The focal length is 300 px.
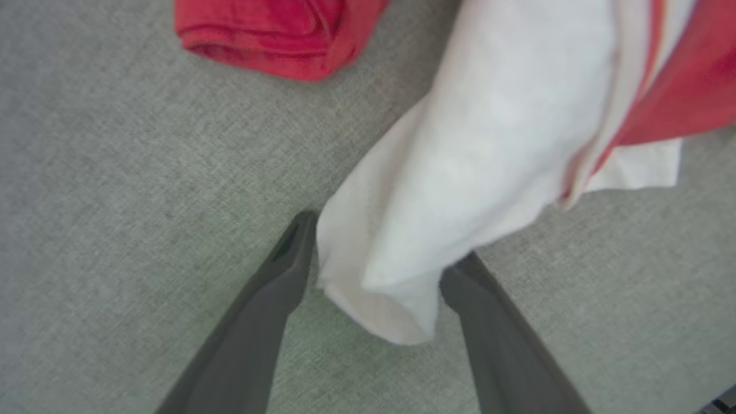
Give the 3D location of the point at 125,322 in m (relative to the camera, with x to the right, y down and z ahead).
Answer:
(-0.088, 0.042, 0.103)

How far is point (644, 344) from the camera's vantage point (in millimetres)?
110

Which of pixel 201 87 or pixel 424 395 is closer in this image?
pixel 201 87

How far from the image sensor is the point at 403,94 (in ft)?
0.27

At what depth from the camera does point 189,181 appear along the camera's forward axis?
90 mm

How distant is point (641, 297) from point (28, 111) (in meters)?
0.21

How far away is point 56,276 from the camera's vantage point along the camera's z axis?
99mm

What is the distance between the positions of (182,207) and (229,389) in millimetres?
58

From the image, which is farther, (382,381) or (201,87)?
(382,381)

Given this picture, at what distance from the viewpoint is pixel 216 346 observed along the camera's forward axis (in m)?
0.06

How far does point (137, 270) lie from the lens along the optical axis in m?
0.10

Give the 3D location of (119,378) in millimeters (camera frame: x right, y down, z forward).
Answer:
(-97, 67, 110)

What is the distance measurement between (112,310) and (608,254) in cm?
17.2

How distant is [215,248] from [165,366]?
0.06m

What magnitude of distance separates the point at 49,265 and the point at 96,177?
0.04m

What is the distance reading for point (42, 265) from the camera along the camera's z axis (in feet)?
0.32

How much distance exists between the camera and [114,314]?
10.2 cm

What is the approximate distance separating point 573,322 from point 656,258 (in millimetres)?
35

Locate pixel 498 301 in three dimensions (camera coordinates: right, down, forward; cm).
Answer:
(3.0, 2.2, 6.9)

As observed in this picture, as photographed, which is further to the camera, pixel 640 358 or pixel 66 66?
pixel 640 358

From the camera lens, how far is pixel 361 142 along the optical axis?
8.6cm
